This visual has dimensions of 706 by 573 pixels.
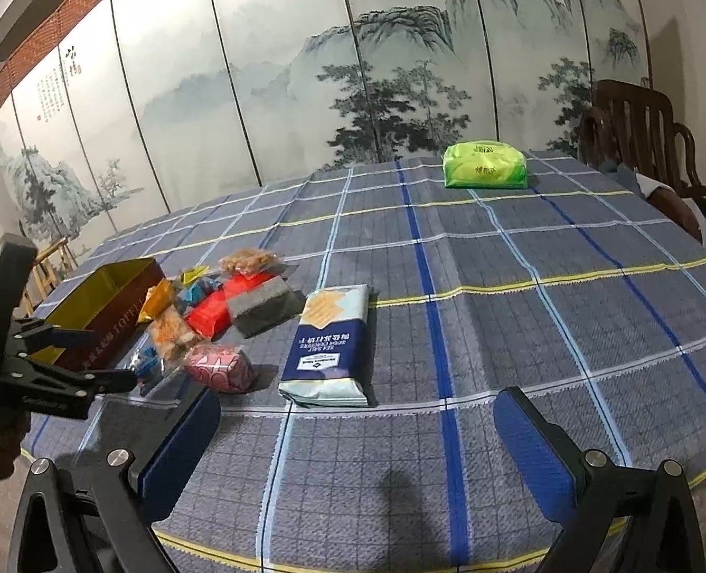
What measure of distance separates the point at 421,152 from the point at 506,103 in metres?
0.412

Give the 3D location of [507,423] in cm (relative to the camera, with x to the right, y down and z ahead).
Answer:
(5.0, 4.4, 9.1)

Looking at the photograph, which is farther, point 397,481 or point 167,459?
point 397,481

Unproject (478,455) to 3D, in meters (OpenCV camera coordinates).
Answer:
(0.071, 0.095, 0.156)

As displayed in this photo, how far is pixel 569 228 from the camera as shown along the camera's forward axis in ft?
1.084

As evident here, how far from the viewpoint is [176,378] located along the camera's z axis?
0.831 ft

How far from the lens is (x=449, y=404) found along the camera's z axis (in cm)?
18.9

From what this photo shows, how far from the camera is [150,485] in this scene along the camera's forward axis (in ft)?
0.183

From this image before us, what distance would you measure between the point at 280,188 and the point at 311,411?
1.947 ft

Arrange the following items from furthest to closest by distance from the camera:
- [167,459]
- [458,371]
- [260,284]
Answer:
[260,284] > [458,371] > [167,459]

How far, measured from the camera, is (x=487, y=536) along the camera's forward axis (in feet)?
0.381

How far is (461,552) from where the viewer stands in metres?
0.113

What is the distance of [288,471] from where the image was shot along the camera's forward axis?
0.560 feet

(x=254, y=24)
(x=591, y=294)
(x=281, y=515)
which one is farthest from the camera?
(x=254, y=24)

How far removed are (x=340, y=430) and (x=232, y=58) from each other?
1.309 metres

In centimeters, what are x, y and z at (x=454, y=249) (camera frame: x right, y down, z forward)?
(10.8, -4.0, 33.6)

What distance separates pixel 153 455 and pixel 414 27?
4.213 ft

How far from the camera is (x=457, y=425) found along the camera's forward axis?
176 mm

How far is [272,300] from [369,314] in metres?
0.087

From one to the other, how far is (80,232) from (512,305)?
2.192 m

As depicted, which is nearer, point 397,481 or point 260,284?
point 397,481

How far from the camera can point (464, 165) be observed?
1.507 ft
